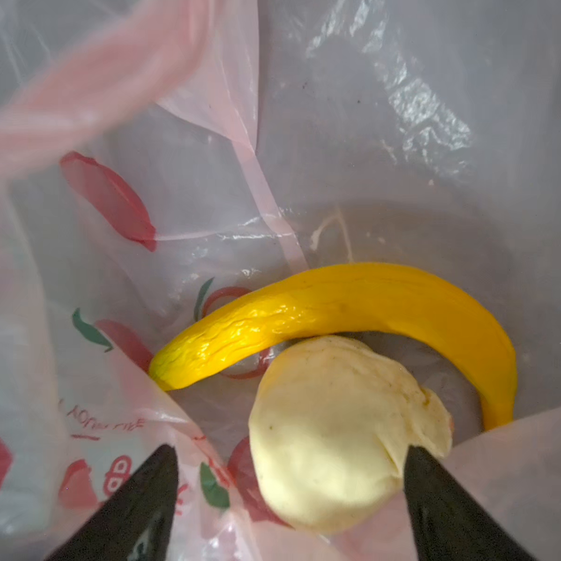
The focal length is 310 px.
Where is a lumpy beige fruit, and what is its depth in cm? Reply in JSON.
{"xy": [342, 411], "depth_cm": 12.1}
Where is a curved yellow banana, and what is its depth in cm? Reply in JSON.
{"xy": [367, 296], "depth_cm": 13.5}
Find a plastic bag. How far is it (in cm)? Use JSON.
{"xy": [523, 148], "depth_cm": 14.5}
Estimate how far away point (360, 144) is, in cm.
15.3
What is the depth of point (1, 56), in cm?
17.4
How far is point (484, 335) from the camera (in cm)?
13.6
